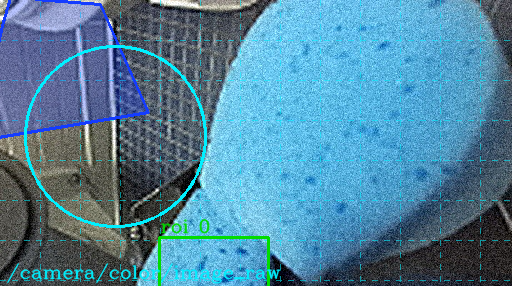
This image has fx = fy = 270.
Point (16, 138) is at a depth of 84 cm.
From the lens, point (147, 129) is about 99 cm away.
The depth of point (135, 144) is 107 cm.
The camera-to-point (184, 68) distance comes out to 80 cm.
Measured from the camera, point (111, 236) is 85 cm away.
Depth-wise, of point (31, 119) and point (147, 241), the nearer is point (147, 241).
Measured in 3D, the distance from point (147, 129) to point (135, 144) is 12 cm.
